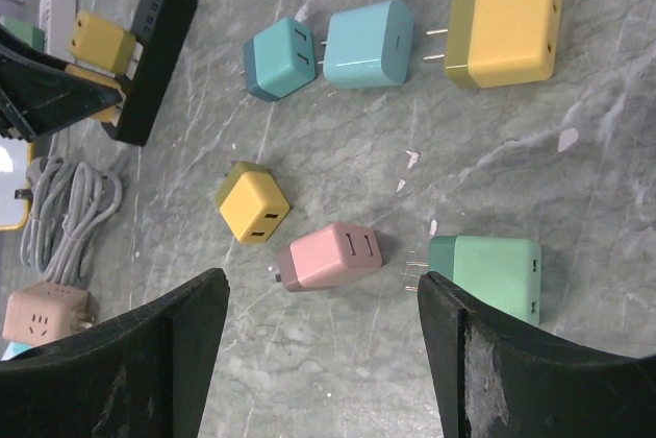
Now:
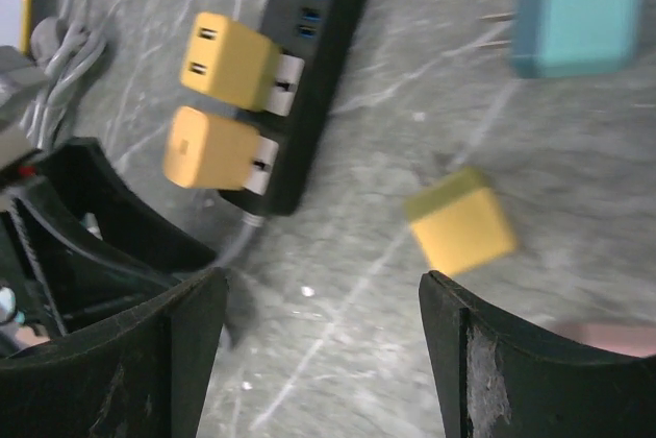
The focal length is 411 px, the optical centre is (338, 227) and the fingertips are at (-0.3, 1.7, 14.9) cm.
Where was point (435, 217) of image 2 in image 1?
[227, 199]
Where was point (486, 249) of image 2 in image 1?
[253, 212]
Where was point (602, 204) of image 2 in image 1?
[325, 161]
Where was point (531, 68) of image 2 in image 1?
[264, 91]
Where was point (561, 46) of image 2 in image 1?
[266, 73]
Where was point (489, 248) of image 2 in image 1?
[254, 211]
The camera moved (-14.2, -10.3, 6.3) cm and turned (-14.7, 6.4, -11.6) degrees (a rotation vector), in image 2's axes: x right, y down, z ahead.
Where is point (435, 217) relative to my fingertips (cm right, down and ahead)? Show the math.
Same point in image 1: (227, 199)
Lens distortion: small
With the camera's turn undone = (227, 199) rotated by (14.7, -6.4, 11.6) degrees = (188, 56)
Shift in x = 188 − 435 = -247 px
Pixels from centre = 188 − 338 = -150 px
Depth = (focal length × move right − pixels from centre × move ahead) / shift = (411 × (-14.2) − (-150) × 6.3) / (-247) = (-5836.2 − (-945)) / (-247) = -4891.2 / (-247) = 19.8 cm
Right of the camera = (x − centre x) × depth / focal length = (435 − 338) × 19.8 / 411 = 4.7 cm
Down from the camera = (y − centre y) × depth / focal length = (217 − 227) × 19.8 / 411 = -0.5 cm
From the fingertips = (right, down, depth) − fingertips = (4.7, -0.5, 19.8) − (-0.3, 1.7, 14.9) = (5.0, -2.2, 4.9) cm
Between the fingers? no
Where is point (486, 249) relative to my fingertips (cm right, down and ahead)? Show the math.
Same point in image 1: (253, 212)
Lens distortion: small
With the camera's turn undone = (253, 212) rotated by (14.7, -6.4, 11.6) degrees = (215, 78)
Shift in x = 215 − 486 = -271 px
Pixels from centre = 215 − 338 = -123 px
Depth = (focal length × move right − pixels from centre × move ahead) / shift = (411 × (-14.2) − (-123) × 6.3) / (-271) = (-5836.2 − (-774.9)) / (-271) = -5061.3 / (-271) = 18.7 cm
Right of the camera = (x − centre x) × depth / focal length = (486 − 338) × 18.7 / 411 = 6.7 cm
Down from the camera = (y − centre y) × depth / focal length = (249 − 227) × 18.7 / 411 = 1.0 cm
From the fingertips = (right, down, depth) − fingertips = (6.7, 1.0, 18.7) − (-0.3, 1.7, 14.9) = (7.0, -0.7, 3.8) cm
Between the fingers? no
